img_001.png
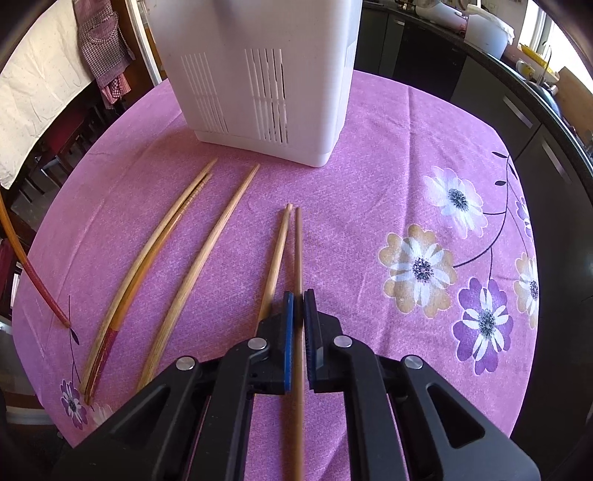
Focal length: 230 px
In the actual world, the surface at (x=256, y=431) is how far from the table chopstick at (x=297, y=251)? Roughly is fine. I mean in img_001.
About 11 cm
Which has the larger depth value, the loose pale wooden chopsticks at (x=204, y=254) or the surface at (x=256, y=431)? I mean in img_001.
The loose pale wooden chopsticks at (x=204, y=254)
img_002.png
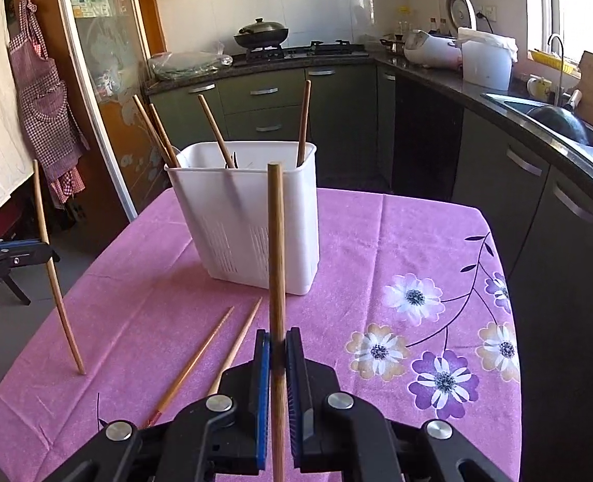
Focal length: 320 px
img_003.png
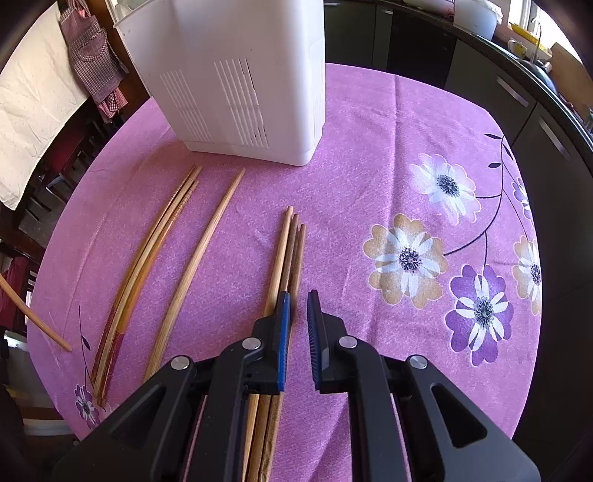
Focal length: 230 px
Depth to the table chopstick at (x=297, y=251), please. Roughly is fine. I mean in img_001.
About 14 cm
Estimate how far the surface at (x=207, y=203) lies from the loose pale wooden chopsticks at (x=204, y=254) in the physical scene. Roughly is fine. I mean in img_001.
About 4 cm
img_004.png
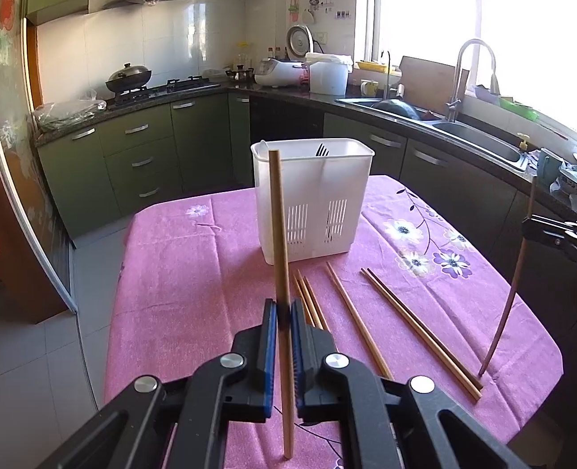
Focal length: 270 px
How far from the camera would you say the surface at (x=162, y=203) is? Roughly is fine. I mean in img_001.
About 16 cm
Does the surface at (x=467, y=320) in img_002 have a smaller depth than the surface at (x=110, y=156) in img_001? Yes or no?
No
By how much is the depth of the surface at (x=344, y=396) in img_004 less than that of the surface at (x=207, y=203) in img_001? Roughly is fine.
9 cm
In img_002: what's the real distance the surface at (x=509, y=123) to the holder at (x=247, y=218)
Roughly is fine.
About 72 cm
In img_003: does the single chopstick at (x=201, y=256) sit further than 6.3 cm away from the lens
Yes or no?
Yes
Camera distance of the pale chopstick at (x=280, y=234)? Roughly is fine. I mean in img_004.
About 13 cm
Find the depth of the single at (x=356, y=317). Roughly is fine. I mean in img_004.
About 31 cm
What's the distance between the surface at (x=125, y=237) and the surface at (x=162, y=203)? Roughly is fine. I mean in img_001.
About 4 cm
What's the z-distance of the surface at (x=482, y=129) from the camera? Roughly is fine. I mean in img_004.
About 97 cm
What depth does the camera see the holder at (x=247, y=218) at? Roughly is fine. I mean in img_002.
About 30 cm
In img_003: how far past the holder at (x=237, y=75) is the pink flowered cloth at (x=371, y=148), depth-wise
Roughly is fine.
About 7 cm
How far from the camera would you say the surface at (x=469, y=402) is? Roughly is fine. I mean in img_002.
About 23 cm
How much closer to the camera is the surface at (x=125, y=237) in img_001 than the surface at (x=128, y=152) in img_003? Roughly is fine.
8 cm
